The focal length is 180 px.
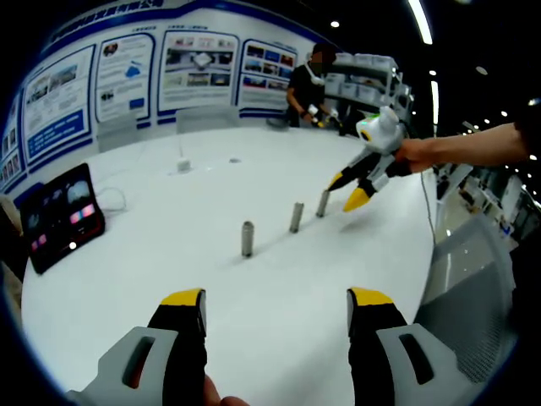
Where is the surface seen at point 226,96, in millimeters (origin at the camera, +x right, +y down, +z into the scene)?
(-585, -1405, 1898)

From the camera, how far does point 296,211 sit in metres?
0.281

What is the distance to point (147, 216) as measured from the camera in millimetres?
285

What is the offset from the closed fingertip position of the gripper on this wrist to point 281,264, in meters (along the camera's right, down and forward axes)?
(0.007, 0.022, 0.129)

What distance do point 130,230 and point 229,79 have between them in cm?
225.4

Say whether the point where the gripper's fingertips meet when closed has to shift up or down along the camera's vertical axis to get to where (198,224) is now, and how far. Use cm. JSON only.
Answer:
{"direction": "up", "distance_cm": 2.9}

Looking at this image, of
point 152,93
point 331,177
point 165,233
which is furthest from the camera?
point 152,93

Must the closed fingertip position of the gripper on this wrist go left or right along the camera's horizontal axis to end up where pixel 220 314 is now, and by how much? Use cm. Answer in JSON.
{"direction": "left", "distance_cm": 6.3}

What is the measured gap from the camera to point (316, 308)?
19.0 cm

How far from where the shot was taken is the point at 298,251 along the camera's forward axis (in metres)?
0.269

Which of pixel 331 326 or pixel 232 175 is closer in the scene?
pixel 331 326

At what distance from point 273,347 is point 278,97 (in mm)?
2857

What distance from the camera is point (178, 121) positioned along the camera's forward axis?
85.2 centimetres

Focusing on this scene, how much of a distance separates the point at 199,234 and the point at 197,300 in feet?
0.657

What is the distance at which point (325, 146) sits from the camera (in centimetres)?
92.5

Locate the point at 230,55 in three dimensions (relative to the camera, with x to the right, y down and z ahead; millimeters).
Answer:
(-525, -1858, 1560)

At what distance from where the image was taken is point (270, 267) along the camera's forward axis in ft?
0.778

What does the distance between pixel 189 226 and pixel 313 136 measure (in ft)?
3.557

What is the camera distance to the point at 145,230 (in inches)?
9.98

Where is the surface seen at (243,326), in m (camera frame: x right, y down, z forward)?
(-0.032, 0.129, 0.163)

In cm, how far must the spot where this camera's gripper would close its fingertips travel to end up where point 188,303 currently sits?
6.1

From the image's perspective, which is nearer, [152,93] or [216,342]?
[216,342]

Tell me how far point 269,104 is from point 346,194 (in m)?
2.411

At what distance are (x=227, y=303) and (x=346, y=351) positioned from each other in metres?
0.150

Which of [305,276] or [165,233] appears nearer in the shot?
[305,276]

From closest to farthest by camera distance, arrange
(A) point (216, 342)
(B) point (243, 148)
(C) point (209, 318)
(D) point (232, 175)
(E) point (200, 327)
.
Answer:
1. (E) point (200, 327)
2. (A) point (216, 342)
3. (C) point (209, 318)
4. (D) point (232, 175)
5. (B) point (243, 148)

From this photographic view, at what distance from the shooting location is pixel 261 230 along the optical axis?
0.300m
